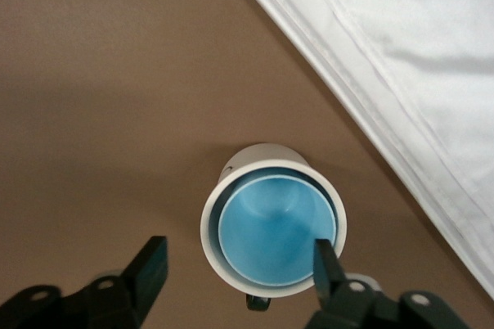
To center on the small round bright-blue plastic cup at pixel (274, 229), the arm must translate right.
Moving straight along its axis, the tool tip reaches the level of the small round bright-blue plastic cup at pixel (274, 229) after 99 millimeters.
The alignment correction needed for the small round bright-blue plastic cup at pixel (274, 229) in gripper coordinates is 22 millimeters to the right and 22 millimeters down.
